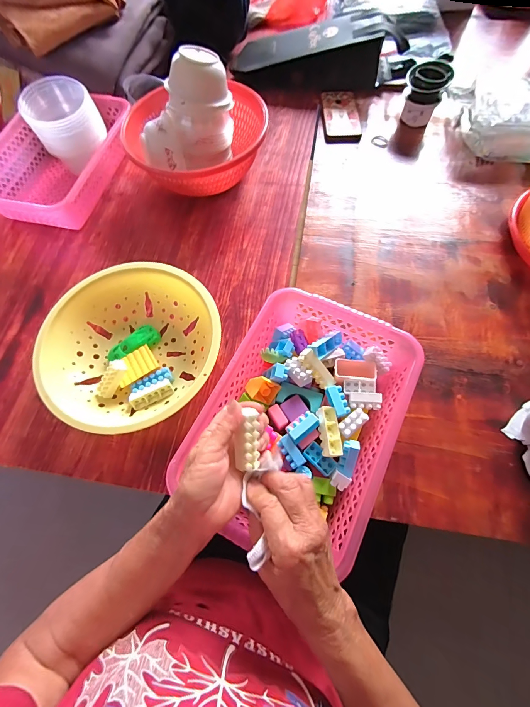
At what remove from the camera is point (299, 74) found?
712 millimetres

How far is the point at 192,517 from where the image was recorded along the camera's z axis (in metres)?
0.27

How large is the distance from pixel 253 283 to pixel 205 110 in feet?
0.98

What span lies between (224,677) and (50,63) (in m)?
1.01

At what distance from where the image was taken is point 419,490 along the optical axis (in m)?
0.40

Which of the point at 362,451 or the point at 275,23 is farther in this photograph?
the point at 275,23

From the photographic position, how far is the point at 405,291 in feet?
1.70

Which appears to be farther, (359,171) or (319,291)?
(359,171)

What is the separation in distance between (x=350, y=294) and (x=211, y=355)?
257 millimetres

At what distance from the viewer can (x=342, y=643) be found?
0.796 feet

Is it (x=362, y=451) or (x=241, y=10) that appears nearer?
(x=362, y=451)

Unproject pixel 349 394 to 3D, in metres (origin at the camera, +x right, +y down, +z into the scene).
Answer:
(0.109, 0.053, 0.403)

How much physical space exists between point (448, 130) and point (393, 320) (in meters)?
0.52

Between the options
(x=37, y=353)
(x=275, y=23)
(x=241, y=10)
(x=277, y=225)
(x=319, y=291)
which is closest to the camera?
(x=37, y=353)

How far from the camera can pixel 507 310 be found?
1.619ft

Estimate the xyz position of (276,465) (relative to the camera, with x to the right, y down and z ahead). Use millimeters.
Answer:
(13, 116, 321)

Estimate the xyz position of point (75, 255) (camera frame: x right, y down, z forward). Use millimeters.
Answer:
(-351, -181, 584)

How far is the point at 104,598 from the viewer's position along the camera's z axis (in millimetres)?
264

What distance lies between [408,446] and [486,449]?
0.334ft

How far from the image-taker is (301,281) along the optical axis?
53.5 centimetres

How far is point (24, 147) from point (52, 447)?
2.025 feet

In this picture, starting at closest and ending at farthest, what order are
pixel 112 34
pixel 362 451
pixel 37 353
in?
pixel 362 451, pixel 37 353, pixel 112 34

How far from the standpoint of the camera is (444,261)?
53.5 centimetres
